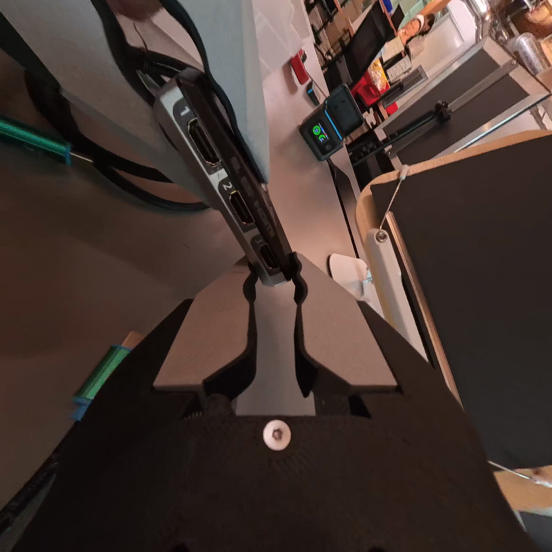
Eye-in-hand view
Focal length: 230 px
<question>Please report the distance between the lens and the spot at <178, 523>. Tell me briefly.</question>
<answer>Close to 0.038 m.</answer>
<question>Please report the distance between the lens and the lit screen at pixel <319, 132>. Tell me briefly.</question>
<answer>Close to 0.410 m.</answer>
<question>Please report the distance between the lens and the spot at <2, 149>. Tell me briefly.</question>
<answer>Close to 0.113 m.</answer>
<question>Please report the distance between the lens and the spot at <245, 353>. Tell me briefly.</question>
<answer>Close to 0.072 m.</answer>
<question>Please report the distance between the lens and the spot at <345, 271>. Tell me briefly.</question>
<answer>Close to 0.372 m.</answer>
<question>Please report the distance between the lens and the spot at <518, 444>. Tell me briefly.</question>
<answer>Close to 0.200 m.</answer>
